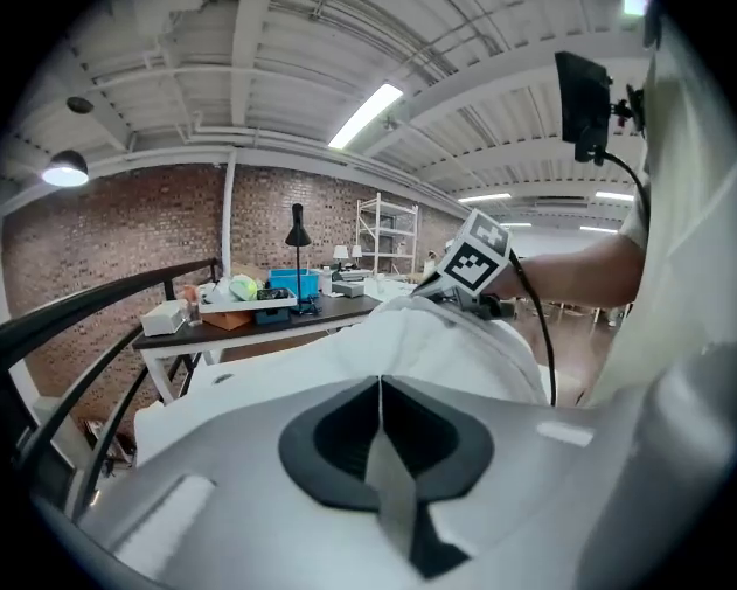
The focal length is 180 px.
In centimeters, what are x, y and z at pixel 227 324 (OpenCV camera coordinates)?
(-53.8, 11.4, 57.2)

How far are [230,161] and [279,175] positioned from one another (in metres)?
0.76

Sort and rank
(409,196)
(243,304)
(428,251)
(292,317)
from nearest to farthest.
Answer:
(243,304) → (292,317) → (409,196) → (428,251)

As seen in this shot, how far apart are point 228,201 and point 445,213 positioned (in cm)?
496.7

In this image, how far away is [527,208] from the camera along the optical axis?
137.96 inches

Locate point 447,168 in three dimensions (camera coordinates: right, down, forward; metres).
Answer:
(1.534, -2.460, 2.806)

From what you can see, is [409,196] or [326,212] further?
[409,196]

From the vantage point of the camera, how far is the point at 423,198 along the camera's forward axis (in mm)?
3889

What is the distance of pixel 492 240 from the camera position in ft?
0.58

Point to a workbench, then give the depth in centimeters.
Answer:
(336, 310), 88.3 centimeters

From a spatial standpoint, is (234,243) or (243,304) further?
(234,243)

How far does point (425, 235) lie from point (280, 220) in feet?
10.88

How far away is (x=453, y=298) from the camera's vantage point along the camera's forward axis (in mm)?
262

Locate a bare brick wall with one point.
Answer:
[123,241]

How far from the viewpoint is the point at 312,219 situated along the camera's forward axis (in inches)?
106.10

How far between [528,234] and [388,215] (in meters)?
4.79

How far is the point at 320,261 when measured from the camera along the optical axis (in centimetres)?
292.2

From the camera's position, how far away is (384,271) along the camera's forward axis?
146.78 inches

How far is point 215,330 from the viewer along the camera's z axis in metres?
0.58
